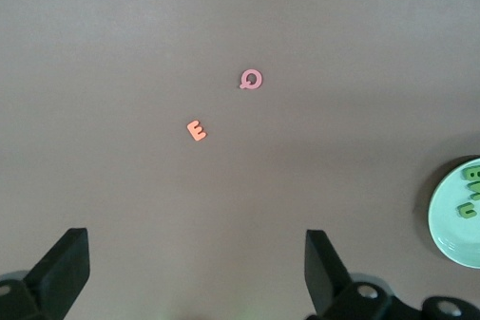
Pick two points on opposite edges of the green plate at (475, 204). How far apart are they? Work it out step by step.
True size ≈ 18.7 cm
Opposite edges: (474, 160), (474, 267)
Apparent size = 267 - 160 = 107 px
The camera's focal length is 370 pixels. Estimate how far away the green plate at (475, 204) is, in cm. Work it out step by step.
Distance = focal length × true size / apparent size = 370 × 18.7 / 107 = 64.7 cm
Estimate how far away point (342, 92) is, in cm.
60.6
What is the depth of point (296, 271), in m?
0.664
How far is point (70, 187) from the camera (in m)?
0.653
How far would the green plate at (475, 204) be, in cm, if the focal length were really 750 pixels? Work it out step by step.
Distance = focal length × true size / apparent size = 750 × 18.7 / 107 = 131.1 cm
